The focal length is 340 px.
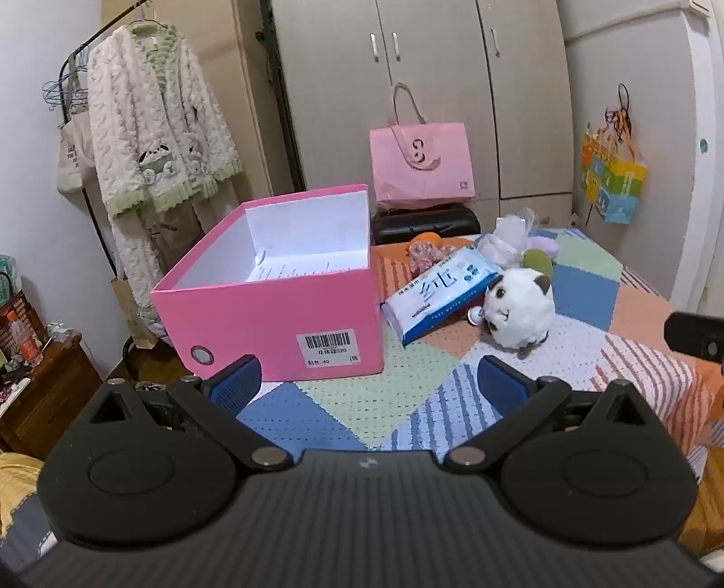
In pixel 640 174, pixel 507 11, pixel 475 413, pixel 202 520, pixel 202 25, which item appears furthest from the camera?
pixel 202 25

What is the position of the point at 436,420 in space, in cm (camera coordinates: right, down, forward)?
(5.5, 11.0, 24.6)

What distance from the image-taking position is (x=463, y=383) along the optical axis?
27.6 centimetres

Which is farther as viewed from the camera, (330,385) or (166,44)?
(166,44)

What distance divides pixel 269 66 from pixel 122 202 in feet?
2.871

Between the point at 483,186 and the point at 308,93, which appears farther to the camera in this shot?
the point at 483,186

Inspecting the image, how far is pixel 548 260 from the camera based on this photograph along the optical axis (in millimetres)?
368

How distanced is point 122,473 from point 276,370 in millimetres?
264

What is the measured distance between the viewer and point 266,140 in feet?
3.987

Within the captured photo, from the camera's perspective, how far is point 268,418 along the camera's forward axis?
0.885 ft

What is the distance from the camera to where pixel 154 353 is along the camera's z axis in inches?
57.11

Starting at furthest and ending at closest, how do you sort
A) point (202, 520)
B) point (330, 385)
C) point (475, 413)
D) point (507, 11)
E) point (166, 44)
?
point (507, 11) > point (166, 44) > point (330, 385) > point (475, 413) > point (202, 520)

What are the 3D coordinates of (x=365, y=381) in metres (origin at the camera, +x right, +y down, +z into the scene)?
(0.000, 0.092, 0.300)

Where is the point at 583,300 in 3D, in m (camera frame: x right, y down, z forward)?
(0.261, 0.025, 0.344)

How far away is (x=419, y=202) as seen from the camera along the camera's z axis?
104.1 cm

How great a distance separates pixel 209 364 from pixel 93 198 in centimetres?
139.6

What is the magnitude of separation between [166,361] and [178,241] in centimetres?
58.6

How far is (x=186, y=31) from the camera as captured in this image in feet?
3.078

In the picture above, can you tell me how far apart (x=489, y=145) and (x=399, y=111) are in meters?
0.348

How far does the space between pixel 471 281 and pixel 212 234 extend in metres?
0.316

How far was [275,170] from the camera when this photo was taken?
50.95 inches

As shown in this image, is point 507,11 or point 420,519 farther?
point 507,11

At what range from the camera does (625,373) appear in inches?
9.05
